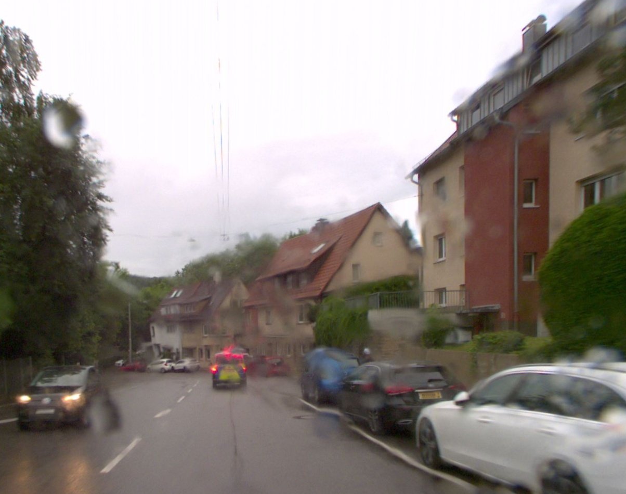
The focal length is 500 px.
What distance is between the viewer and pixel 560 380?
5.13 m

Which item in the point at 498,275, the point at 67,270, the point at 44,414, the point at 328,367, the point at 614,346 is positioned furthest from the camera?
the point at 498,275

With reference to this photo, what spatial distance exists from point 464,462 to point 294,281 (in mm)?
37417

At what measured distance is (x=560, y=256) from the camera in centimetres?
1046

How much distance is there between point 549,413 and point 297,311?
36.3m

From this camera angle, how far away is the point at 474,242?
23.1 meters

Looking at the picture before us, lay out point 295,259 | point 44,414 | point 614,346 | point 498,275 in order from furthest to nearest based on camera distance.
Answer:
1. point 295,259
2. point 498,275
3. point 44,414
4. point 614,346

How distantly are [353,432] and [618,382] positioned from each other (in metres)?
6.26

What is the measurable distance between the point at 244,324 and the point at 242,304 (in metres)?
2.41

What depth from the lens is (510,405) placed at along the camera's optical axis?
5.56 m

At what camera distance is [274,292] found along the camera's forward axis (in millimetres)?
46857

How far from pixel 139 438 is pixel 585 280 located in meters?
8.25

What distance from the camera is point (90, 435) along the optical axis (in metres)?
9.07

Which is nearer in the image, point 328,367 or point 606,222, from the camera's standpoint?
point 606,222

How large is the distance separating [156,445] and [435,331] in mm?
11186

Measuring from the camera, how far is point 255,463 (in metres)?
6.95

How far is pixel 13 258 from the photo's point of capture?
1844 cm

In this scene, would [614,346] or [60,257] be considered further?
[60,257]

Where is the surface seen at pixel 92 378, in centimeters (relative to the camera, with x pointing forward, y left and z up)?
(1127, 539, -305)

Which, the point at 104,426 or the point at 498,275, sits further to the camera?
the point at 498,275

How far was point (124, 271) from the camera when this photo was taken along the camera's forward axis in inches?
2912

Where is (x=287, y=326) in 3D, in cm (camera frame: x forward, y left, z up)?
(4354, 233, -668)

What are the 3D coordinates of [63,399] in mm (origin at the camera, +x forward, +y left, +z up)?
(10497, 5796, -3376)
